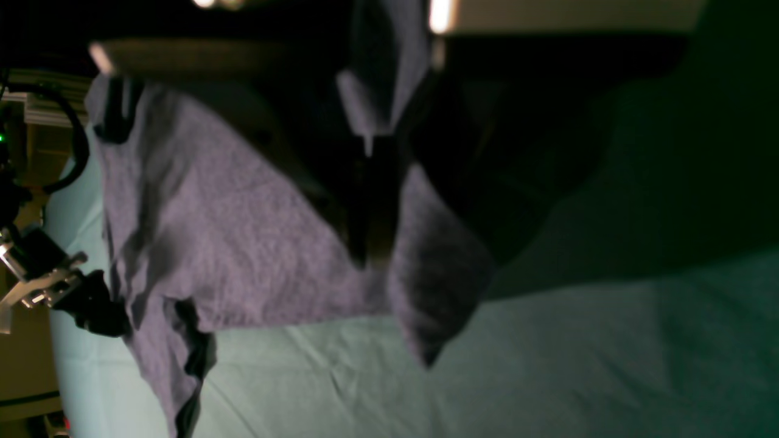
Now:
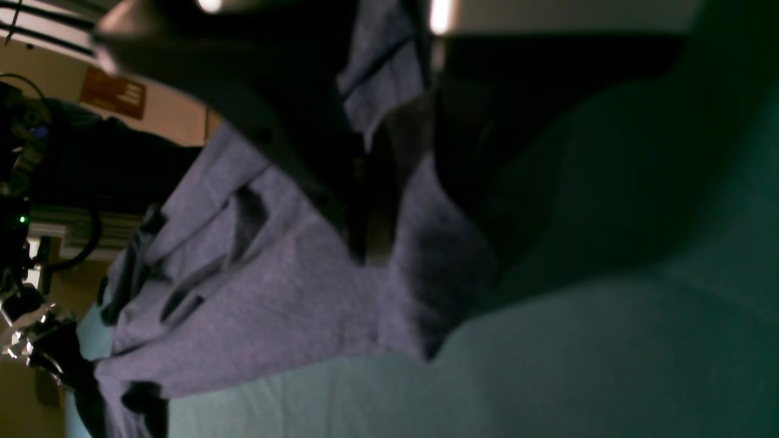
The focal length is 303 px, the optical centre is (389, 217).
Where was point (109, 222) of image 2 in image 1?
[66, 85]
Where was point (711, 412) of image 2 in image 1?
out of view
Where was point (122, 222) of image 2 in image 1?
[79, 84]
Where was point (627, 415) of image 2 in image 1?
out of view
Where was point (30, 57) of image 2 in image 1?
out of view
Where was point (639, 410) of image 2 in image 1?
out of view
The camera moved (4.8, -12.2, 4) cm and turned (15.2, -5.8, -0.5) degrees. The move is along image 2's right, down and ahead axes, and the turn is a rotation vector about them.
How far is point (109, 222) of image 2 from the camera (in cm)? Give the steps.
In image 1: (66, 85)
Lens distortion: too large to triangulate
Depth ≈ 88.1 cm
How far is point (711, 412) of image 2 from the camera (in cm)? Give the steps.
In image 1: out of view, so can't triangulate
Depth ≈ 7.2 cm
